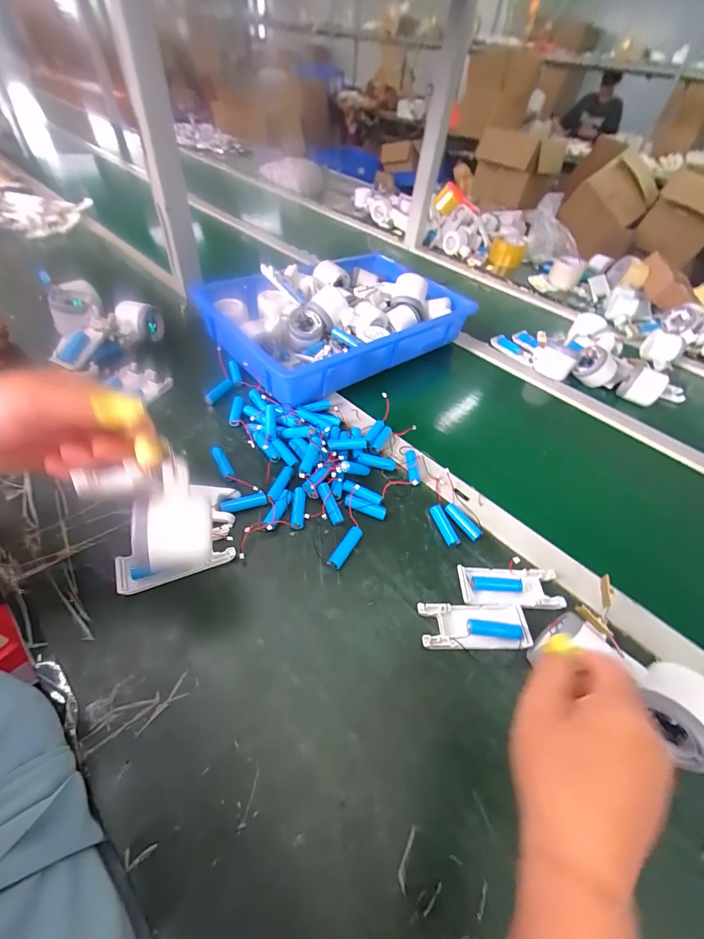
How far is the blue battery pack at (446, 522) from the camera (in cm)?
41.9
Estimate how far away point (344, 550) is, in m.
0.381
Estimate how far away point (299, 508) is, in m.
0.404
